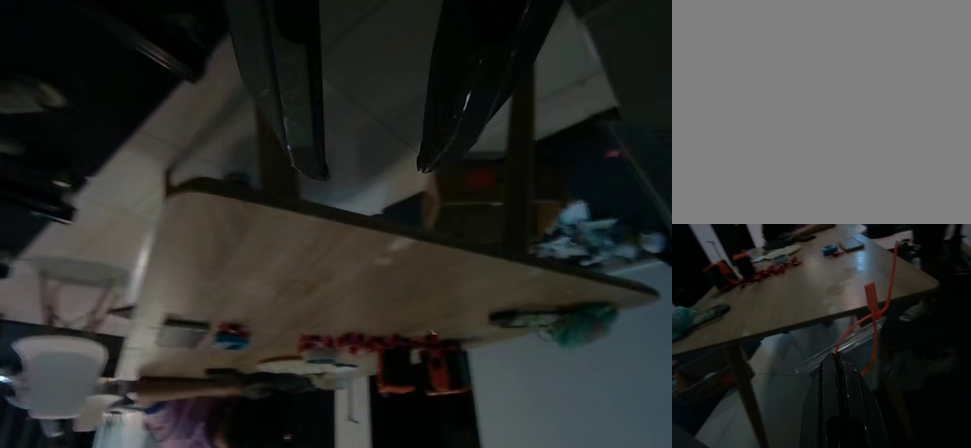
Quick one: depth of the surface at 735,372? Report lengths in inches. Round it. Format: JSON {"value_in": 23}
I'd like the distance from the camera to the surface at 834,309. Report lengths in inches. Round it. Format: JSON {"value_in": 15}
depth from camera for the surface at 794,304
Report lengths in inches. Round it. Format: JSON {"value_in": 17}
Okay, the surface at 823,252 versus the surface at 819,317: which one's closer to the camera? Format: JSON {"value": "surface at 819,317"}
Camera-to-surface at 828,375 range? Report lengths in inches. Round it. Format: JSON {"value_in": 3}
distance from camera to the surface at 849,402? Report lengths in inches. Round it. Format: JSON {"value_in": 3}
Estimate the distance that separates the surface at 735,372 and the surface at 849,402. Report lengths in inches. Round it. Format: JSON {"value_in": 24}
